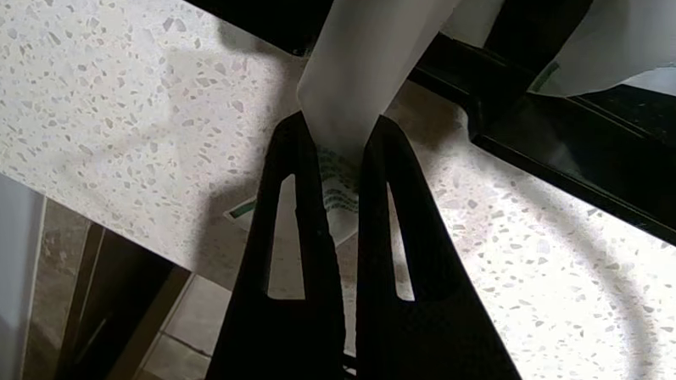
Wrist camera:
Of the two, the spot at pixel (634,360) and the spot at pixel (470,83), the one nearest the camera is the spot at pixel (470,83).
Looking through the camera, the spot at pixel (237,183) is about 233 mm away.
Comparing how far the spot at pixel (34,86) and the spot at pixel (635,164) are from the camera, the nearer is the spot at pixel (635,164).
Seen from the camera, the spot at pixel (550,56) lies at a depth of 151 mm.
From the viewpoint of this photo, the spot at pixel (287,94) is 200 mm away.
